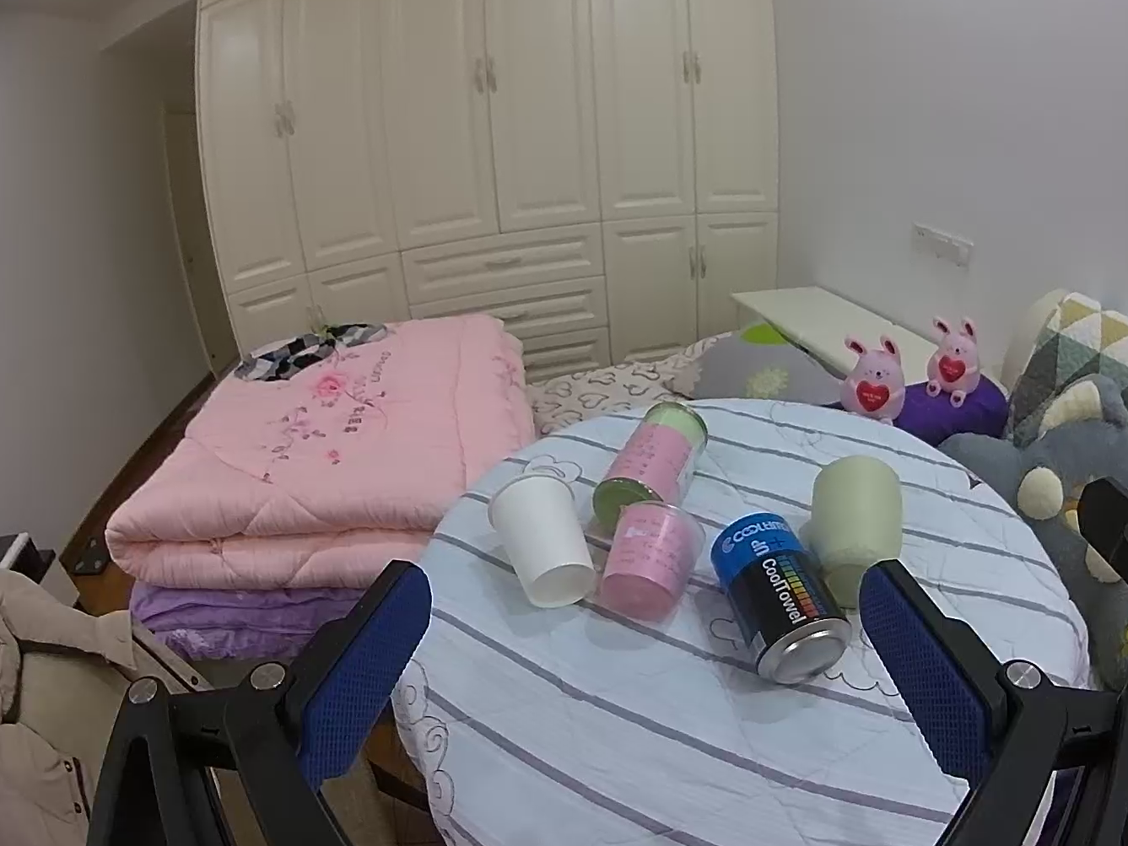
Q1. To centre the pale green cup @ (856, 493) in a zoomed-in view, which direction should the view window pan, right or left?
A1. Right.

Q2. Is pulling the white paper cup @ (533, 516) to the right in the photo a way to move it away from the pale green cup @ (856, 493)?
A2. No.

